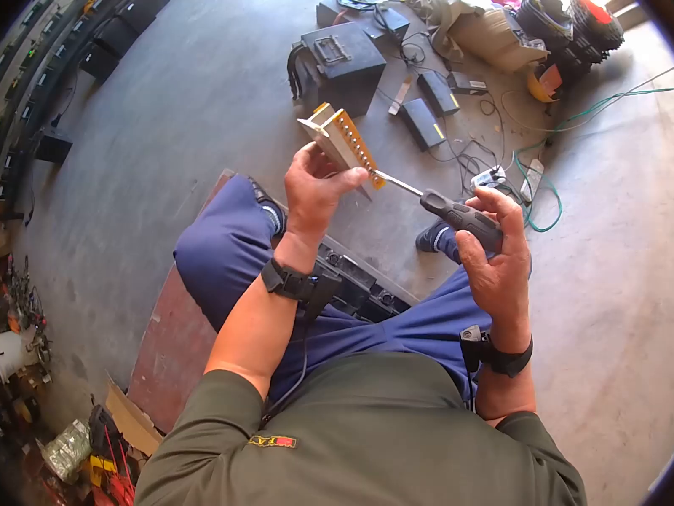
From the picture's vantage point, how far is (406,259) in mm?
957

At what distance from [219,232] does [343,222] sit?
2.058 feet

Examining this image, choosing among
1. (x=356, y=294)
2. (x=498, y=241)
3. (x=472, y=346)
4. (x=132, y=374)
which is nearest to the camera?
(x=498, y=241)

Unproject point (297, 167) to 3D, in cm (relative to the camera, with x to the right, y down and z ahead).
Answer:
(-5.2, -11.3, 32.5)

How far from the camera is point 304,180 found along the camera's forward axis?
314 millimetres

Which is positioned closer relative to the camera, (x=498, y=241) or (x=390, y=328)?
(x=498, y=241)

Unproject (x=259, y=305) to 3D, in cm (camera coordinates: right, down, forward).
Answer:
(-9.7, 6.5, 31.0)

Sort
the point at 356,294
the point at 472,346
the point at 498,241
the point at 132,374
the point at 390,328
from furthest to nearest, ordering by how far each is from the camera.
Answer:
the point at 132,374 → the point at 356,294 → the point at 390,328 → the point at 472,346 → the point at 498,241

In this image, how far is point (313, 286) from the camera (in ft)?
1.14

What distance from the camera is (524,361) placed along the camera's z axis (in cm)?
23.9

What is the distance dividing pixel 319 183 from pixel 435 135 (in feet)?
2.42

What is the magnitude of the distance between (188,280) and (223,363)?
0.417 feet

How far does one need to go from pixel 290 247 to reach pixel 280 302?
70 mm

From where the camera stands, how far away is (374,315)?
1.904ft

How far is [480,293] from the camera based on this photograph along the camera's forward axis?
0.23 metres

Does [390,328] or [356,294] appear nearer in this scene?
[390,328]

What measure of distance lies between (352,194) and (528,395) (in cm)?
81.7

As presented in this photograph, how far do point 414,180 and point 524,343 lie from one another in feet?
2.57

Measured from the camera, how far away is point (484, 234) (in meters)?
0.23

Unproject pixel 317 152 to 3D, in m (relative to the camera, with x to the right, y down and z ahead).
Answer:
(-0.029, -0.145, 0.356)

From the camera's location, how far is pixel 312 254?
0.34m

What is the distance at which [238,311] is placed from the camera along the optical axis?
0.32m
